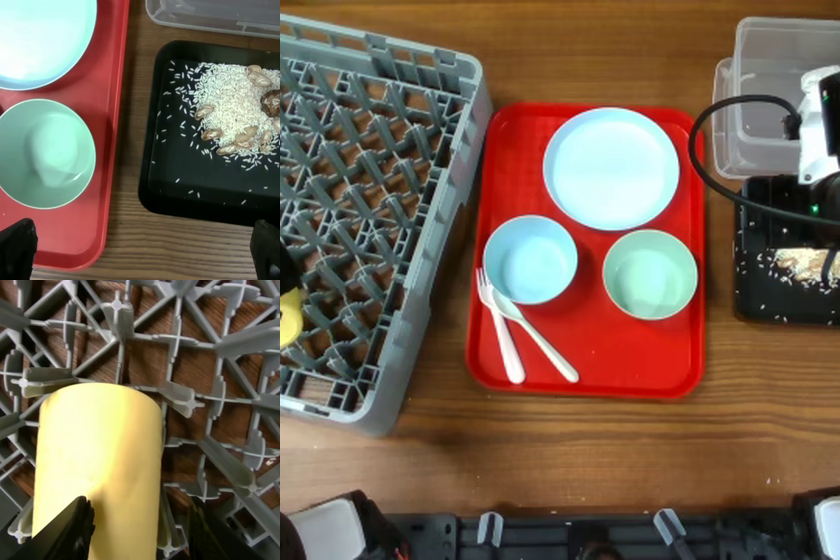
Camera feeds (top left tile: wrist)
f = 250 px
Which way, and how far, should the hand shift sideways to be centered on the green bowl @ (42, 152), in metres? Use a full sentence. The lateral offset of the green bowl @ (42, 152) from the gripper fingertips is 0.13 metres to the left.
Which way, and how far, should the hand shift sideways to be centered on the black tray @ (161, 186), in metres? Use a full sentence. The lateral offset of the black tray @ (161, 186) from the gripper fingertips is 0.02 metres to the right.
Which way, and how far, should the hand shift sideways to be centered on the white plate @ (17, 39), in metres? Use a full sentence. The lateral offset of the white plate @ (17, 39) from the gripper fingertips is 0.15 metres to the left.
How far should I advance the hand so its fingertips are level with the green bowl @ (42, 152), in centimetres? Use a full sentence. The fingertips would come level with the green bowl @ (42, 152) after a forward move of 21 centimetres.
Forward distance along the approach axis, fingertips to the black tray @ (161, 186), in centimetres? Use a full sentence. Projected onto the approach axis, the distance from the fingertips to the black tray @ (161, 186) comes to 19 centimetres.
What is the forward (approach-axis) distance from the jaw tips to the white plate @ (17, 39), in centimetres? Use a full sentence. Counting only the direction the gripper points, the white plate @ (17, 39) is ahead of the jaw tips by 25 centimetres.
